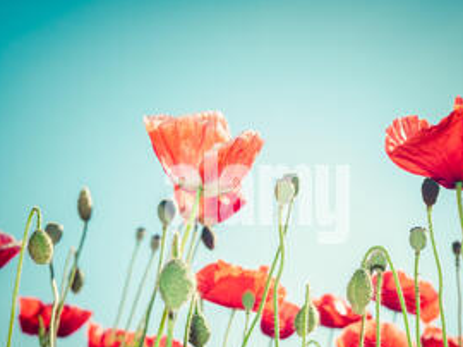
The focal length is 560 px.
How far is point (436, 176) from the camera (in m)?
0.315
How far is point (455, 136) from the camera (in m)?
0.294
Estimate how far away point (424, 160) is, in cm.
30.8
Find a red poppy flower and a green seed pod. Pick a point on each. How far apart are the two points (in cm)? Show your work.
Red poppy flower: pixel (460, 145), depth ≈ 29.6 cm
Green seed pod: pixel (175, 284), depth ≈ 23.6 cm
Offset in the image plane ≈ 15.7 cm
Depth offset = 29.6 - 23.6 = 6.0 cm
Total distance = √(offset in the image plane² + depth offset²) = √(15.7² + 6.0²) = 16.8 cm
